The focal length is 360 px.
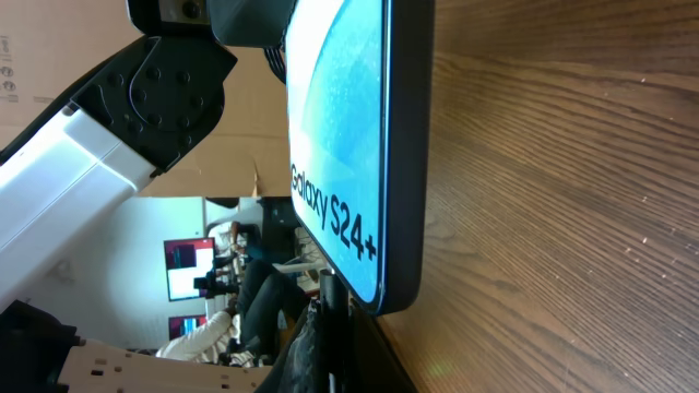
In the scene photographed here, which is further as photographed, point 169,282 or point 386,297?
point 169,282

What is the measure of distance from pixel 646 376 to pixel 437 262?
7.43 inches

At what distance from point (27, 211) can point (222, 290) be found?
7.259ft

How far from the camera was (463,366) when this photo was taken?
1.088ft

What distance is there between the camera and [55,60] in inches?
24.16

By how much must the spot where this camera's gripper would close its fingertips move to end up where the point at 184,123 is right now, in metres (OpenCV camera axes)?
(-0.087, -0.073, 0.096)

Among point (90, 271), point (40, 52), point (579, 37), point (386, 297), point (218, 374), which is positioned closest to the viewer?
point (386, 297)

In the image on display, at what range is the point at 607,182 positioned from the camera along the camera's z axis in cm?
20.9

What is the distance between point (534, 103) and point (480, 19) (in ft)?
0.327

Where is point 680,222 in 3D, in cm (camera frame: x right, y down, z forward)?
(16.8, 1.4, 17.7)

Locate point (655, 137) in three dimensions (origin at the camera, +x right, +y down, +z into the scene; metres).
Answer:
(0.164, -0.031, 0.186)

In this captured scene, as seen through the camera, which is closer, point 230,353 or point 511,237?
point 511,237

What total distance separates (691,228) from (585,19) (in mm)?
135

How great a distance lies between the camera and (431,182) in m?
0.371

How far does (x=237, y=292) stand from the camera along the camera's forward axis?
224.3cm

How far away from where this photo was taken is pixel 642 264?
0.632 ft

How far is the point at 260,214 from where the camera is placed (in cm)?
361.4

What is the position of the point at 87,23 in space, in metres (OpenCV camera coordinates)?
(-0.451, -0.299, 0.611)

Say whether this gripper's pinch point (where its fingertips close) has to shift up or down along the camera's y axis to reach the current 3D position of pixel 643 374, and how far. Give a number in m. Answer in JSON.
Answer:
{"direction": "down", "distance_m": 0.065}

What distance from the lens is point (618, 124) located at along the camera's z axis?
202 mm

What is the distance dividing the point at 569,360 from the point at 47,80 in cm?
83.8

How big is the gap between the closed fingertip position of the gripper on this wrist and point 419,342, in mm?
340

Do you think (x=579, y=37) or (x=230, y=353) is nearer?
(x=579, y=37)

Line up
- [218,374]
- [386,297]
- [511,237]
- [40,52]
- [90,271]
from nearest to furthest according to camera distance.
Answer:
[386,297] < [511,237] < [218,374] < [40,52] < [90,271]

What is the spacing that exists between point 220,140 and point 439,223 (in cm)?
55.9

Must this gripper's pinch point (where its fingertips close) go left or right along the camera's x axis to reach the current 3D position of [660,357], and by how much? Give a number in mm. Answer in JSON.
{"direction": "right", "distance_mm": 167}

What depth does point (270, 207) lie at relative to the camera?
348.7 centimetres
